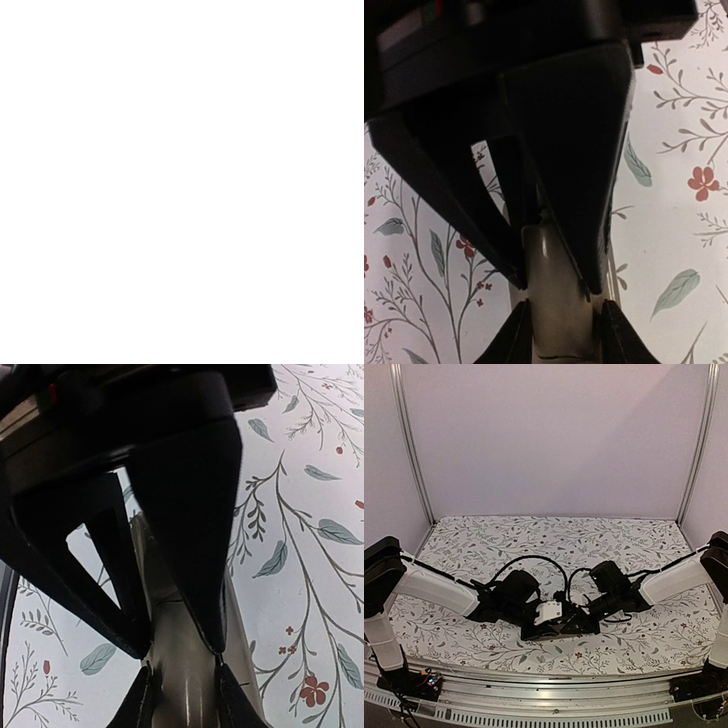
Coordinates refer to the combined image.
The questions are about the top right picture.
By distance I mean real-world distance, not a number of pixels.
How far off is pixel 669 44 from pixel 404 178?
180mm

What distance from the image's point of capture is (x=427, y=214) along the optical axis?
0.150 m

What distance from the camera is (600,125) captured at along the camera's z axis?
4.2cm

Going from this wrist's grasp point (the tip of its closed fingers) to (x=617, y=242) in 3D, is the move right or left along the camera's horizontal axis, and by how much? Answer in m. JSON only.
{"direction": "right", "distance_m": 0.026}

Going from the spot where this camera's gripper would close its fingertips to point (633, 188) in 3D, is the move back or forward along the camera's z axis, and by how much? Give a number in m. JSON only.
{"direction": "forward", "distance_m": 0.032}

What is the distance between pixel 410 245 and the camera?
5.73 inches

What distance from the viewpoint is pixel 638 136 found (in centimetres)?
13.4

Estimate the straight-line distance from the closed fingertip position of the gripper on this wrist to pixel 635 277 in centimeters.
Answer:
3.9

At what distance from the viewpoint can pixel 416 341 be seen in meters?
0.125

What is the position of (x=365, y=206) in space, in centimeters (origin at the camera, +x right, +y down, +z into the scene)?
(-13.9, 1.8, 16.6)

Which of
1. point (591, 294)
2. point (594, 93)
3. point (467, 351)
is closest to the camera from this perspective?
point (594, 93)

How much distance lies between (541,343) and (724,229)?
102mm

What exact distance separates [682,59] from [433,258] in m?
0.202

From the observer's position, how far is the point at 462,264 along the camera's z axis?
13.4cm

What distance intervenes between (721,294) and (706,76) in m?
0.132

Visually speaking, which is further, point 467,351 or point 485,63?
point 467,351

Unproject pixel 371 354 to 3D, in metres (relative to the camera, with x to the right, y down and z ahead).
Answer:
(-0.128, 0.121, 0.129)

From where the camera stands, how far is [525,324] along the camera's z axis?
7.9 centimetres

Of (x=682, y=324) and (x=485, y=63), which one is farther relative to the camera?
(x=682, y=324)

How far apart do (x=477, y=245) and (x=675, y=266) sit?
0.092 meters

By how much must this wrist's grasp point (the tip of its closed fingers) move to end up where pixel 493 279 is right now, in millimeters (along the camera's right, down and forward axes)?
(-36, 0, 34)

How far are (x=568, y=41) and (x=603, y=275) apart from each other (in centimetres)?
7.0

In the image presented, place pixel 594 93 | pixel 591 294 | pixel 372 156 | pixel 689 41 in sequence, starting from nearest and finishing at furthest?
1. pixel 594 93
2. pixel 591 294
3. pixel 689 41
4. pixel 372 156

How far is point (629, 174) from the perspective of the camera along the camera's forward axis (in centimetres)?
12.9

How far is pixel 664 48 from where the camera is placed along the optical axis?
0.150 meters

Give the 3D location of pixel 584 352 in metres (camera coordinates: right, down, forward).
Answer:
(0.014, 0.066, 0.085)

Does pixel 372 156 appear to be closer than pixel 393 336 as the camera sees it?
No
